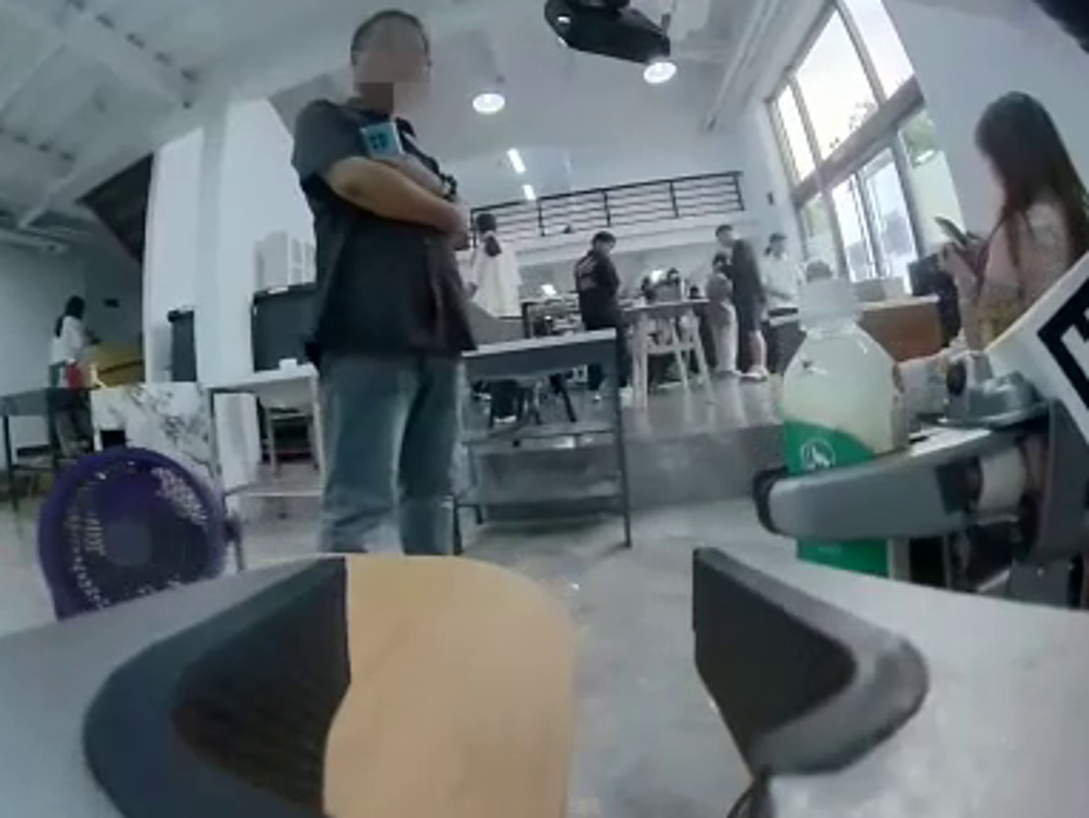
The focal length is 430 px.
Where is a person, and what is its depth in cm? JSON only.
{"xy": [383, 300], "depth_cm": 79.4}
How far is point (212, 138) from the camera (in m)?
2.169
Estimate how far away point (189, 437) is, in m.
1.923
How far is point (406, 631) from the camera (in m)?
0.333
